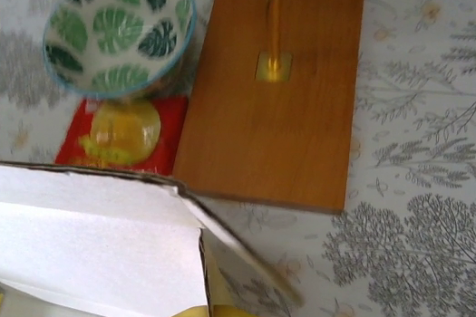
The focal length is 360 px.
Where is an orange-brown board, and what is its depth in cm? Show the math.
Location: (261, 141)
Endpoints: (197, 78), (354, 94)
Apparent span = sqrt((354 - 197)**2 + (94 - 78)**2) = 158 px
True span ~ 11.7 cm
Depth = focal length * true span / apparent span = 360 * 11.7 / 158 = 26.7 cm
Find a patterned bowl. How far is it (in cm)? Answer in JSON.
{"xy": [118, 34], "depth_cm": 31.3}
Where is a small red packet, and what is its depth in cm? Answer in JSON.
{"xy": [134, 136], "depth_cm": 27.4}
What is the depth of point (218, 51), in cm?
28.2
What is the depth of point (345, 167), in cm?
23.3
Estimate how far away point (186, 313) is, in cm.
8.5
